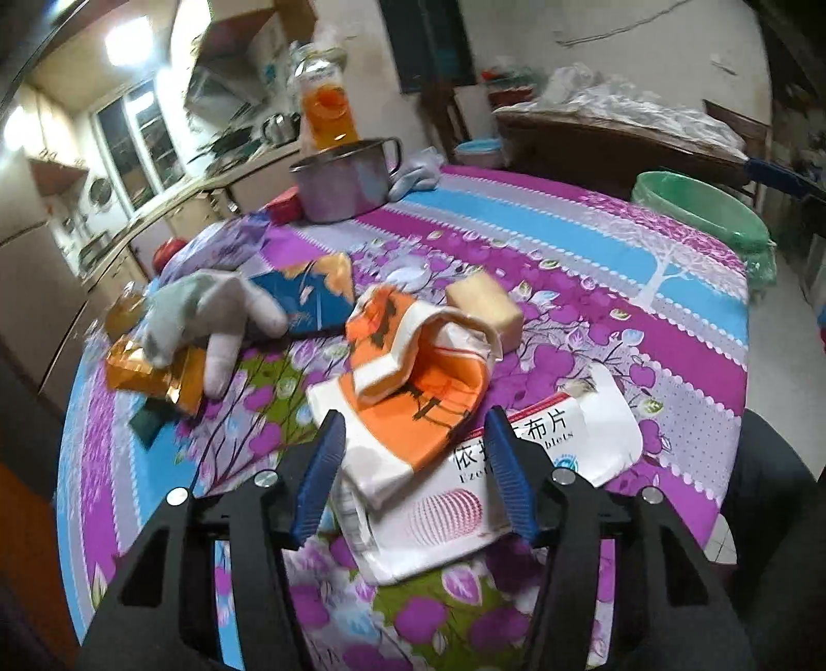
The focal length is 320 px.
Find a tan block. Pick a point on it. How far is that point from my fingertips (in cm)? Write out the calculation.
Where the fingertips would meet: pixel (415, 422), depth ≈ 13.1 cm
Tan block: pixel (482, 305), depth ≈ 17.5 cm
Ahead = object depth − fingertip depth = 17.5 − 13.1 = 4.4 cm
Right of the fingertips ≈ 3.8 cm
Down from the fingertips ≈ -5.5 cm
Distance = √(ahead² + right² + down²) = √(4.4² + 3.8² + (-5.5)²) = 8.0 cm
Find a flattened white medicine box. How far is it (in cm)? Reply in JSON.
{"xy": [464, 495], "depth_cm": 10.9}
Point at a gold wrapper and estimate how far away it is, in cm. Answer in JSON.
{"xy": [150, 376], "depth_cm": 16.5}
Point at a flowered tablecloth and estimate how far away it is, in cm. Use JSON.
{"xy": [593, 288], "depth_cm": 20.9}
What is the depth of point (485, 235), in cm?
29.0
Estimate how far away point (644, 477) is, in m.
0.109
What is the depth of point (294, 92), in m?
1.108
